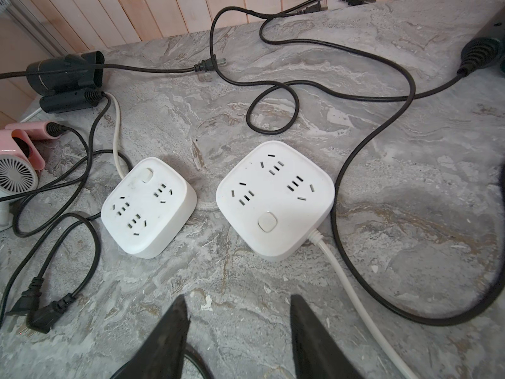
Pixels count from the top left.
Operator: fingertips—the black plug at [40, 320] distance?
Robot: 27.0 cm
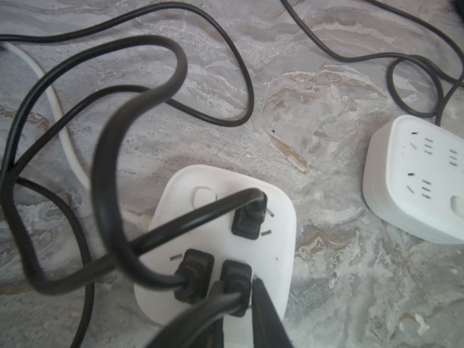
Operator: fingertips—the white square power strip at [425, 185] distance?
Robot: 17.2 cm
